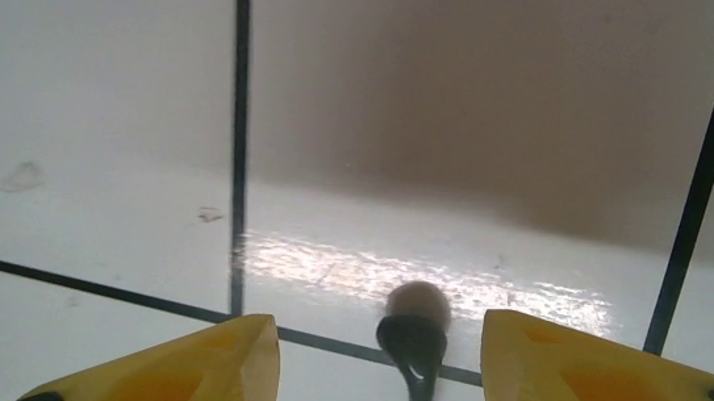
How far are the tips of the gripper jaws from the glossy black earbud at 414,346?

Something like 3.1 cm.

